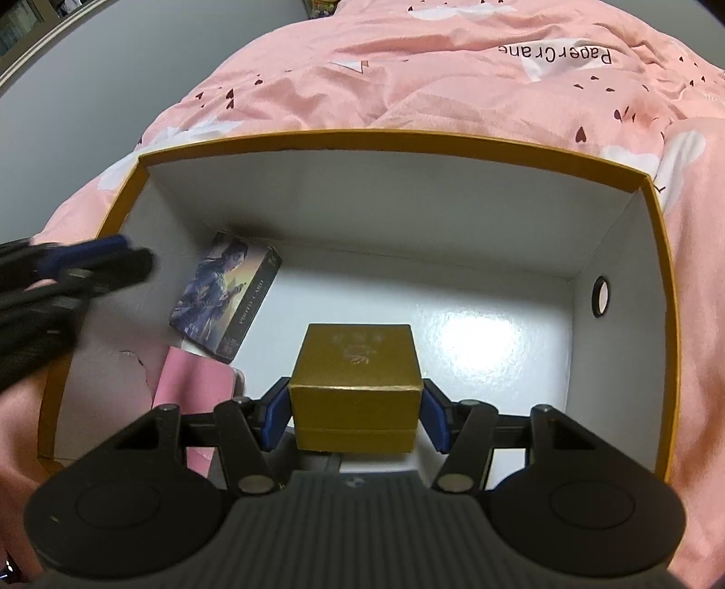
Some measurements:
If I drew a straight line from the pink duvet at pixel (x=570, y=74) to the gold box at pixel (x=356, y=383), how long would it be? 395 millimetres.
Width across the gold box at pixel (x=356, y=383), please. 47 millimetres.
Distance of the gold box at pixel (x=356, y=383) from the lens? 120 millimetres.
